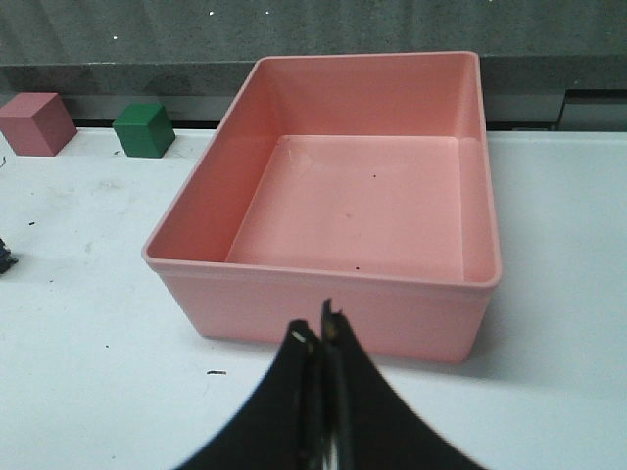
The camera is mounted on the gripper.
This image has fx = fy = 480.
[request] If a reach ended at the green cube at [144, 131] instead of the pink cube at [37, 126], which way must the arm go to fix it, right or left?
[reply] left
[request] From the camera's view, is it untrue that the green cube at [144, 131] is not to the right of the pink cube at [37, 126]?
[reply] yes
